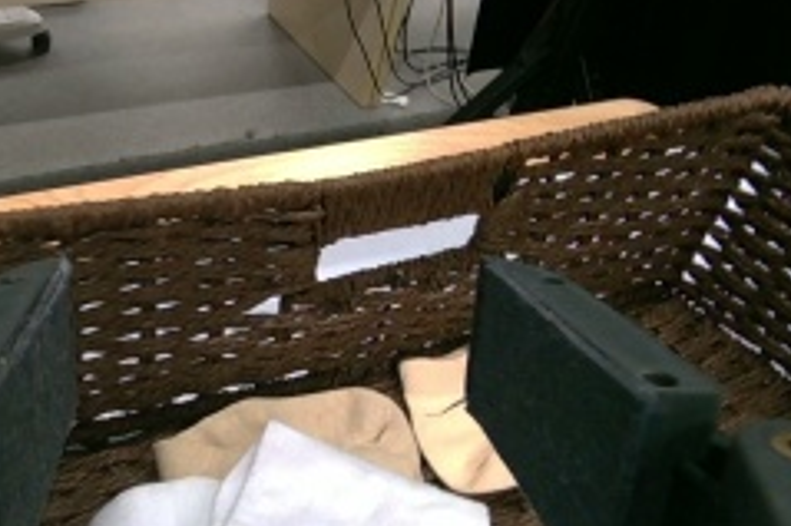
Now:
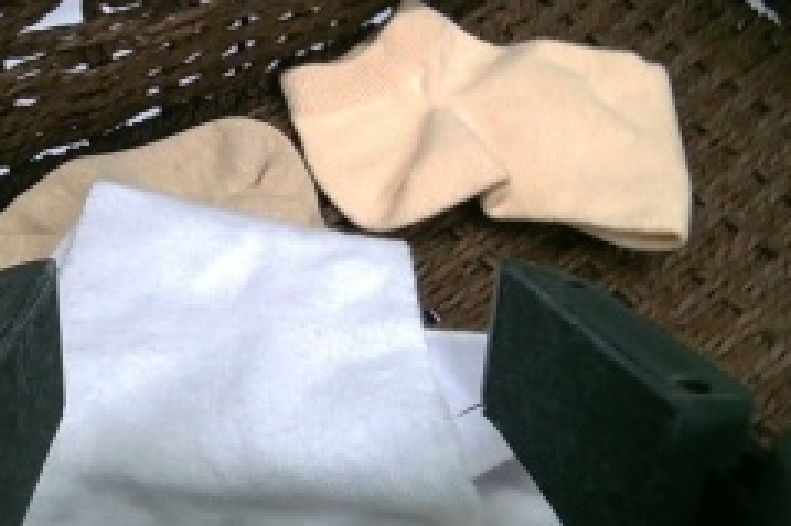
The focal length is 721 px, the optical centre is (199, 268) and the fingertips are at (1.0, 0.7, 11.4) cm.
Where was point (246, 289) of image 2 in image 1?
[373, 515]
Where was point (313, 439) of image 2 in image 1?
out of view
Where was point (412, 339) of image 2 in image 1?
out of view
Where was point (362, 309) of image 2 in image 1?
out of view
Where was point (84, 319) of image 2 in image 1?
[264, 514]
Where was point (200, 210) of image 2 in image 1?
[341, 455]
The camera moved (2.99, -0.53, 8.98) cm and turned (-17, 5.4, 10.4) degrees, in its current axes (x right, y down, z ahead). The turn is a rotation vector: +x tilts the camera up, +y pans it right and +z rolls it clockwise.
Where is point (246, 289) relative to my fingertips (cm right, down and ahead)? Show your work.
Same point in image 1: (373, 515)
Lens distortion: small
With the camera's turn undone = (373, 515) rotated by (17, -5.4, -10.4) degrees = (316, 264)
Disparity in x = 316 − 246 = 70 px
Pixels from centre = 316 − 199 = 117 px
Depth = (focal length × move right − pixels from centre × move ahead) ÷ disparity = (721 × 2.99 − 117 × 8.98) ÷ 70 = (2155.79 − 1050.66) ÷ 70 = 1105.13 ÷ 70 = 15.8 cm
Right of the camera = (x − centre x) × depth ÷ focal length = (246 − 199) × 15.8 ÷ 721 = 1.0 cm
Down from the camera = (y − centre y) × depth ÷ focal length = (289 − 268) × 15.8 ÷ 721 = 0.5 cm
Offset = (right, down, depth) − fingertips = (1.0, 0.5, 15.8) − (1.0, 0.7, 11.4) = (0.0, -0.2, 4.4) cm
Would the fingertips close on that exact spot? no
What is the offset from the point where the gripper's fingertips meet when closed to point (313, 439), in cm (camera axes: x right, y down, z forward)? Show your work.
Same point in image 1: out of view, so can't triangulate
Estimated depth ≈ 12.1 cm
Right of the camera = (x − centre x) × depth ÷ focal length = (313 − 199) × 12.1 ÷ 721 = 1.9 cm
Down from the camera = (y − centre y) × depth ÷ focal length = (439 − 268) × 12.1 ÷ 721 = 2.9 cm
Offset = (right, down, depth) − fingertips = (1.9, 2.9, 12.1) − (1.0, 0.7, 11.4) = (0.9, 2.2, 0.7) cm
Would the fingertips close on that exact spot? no
